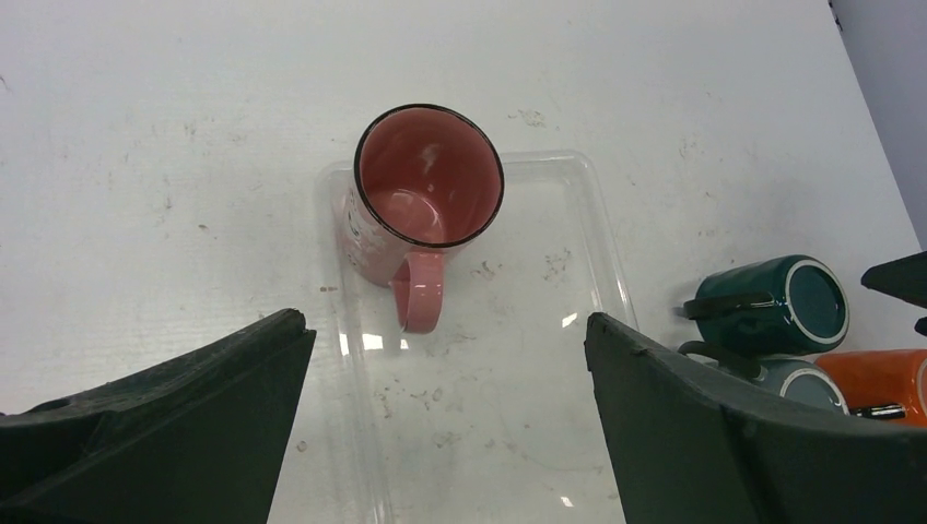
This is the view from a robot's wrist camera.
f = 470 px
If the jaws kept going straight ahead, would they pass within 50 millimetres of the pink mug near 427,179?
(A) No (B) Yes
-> A
